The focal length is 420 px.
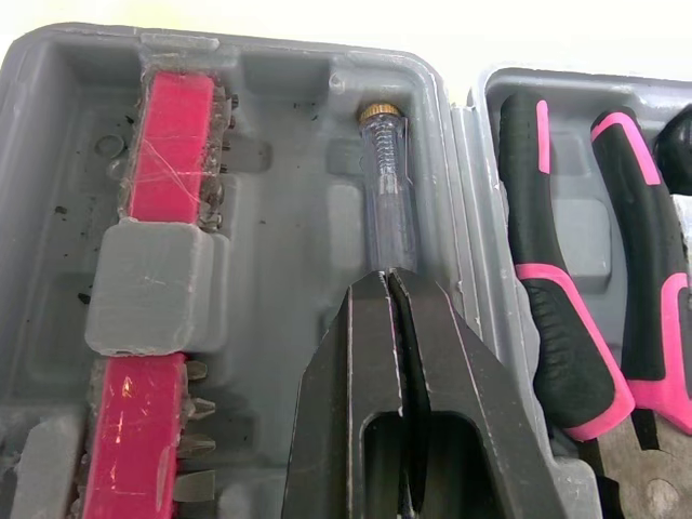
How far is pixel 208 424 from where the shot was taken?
0.315 ft

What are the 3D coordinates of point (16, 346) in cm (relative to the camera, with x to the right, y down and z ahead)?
(-7.5, 2.0, 9.5)

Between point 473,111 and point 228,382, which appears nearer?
point 228,382

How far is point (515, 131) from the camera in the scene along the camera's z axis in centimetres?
12.5

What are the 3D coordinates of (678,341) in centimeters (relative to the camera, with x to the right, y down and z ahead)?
(8.7, 2.2, 10.8)

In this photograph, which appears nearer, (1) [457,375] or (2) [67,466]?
(1) [457,375]

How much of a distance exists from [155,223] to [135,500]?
0.192 ft

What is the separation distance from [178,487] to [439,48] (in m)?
0.15

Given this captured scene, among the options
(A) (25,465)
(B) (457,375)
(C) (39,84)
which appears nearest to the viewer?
(B) (457,375)

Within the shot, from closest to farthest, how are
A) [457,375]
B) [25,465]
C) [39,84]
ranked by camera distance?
[457,375] → [25,465] → [39,84]

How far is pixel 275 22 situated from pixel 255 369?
117 millimetres

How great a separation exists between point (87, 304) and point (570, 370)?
0.395ft

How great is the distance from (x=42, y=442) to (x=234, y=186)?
72 mm

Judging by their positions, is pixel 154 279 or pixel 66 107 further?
pixel 66 107

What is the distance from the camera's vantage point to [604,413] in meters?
0.10

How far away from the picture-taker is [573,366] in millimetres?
103

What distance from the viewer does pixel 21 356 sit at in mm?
95

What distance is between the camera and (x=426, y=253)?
11.3 cm

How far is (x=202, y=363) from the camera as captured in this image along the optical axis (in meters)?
0.10

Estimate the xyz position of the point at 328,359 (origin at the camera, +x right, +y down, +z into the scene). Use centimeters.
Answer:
(-0.3, 1.6, 6.6)

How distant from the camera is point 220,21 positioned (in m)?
0.14

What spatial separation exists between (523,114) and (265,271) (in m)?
0.09

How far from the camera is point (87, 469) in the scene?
0.280ft
